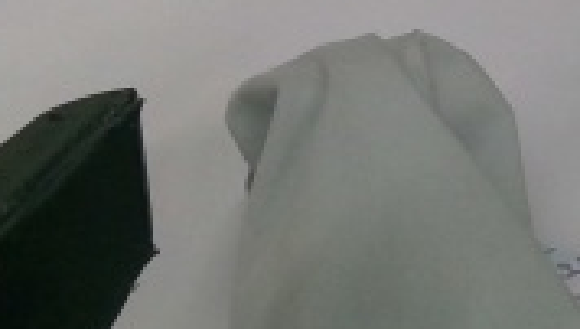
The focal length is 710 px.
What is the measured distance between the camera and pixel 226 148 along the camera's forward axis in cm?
30.6

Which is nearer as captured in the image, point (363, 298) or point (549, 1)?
point (363, 298)

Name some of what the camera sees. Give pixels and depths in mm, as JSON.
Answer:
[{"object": "garment", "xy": [395, 239], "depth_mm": 151}]

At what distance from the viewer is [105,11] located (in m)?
0.35

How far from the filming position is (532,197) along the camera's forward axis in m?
0.29

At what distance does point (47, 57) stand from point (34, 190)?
0.922 ft

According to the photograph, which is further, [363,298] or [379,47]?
[379,47]

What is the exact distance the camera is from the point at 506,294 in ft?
0.48

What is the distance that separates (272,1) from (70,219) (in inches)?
11.47

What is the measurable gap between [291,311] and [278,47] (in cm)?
21.1

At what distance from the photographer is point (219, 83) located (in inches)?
12.82

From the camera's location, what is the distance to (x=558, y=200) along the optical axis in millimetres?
284

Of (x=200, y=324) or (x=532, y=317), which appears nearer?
(x=532, y=317)

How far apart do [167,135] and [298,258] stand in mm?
171

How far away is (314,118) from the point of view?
176mm

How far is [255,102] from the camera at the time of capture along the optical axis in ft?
0.68

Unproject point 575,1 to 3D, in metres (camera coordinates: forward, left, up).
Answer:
(0.349, -0.150, 0.085)

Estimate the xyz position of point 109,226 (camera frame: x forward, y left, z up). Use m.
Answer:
(0.087, 0.020, -0.007)
